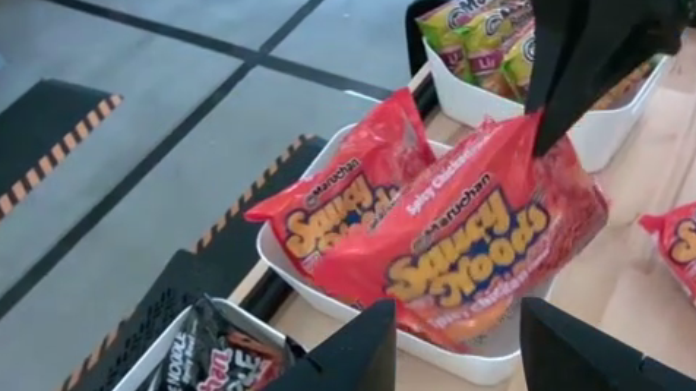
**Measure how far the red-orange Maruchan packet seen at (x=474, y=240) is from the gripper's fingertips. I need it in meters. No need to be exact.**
About 0.13 meters.

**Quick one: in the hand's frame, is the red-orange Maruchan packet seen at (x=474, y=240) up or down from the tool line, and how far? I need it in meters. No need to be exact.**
Down: 0.03 meters.

